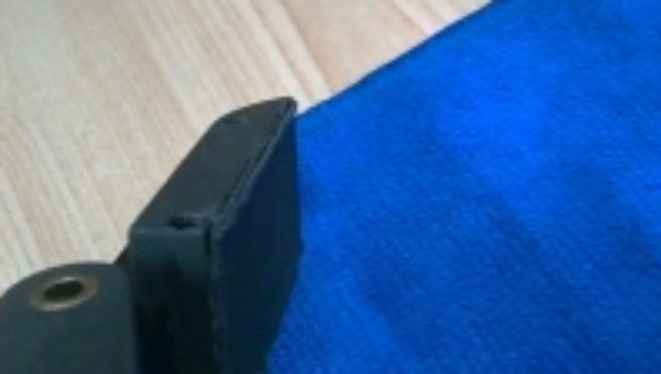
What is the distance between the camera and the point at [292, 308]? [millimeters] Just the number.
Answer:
132
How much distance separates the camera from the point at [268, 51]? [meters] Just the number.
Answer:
0.154
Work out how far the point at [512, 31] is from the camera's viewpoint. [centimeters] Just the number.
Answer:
14.2
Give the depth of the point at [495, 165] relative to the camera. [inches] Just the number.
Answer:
5.2
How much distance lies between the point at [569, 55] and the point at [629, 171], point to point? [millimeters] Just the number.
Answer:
27
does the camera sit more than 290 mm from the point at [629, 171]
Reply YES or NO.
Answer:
NO
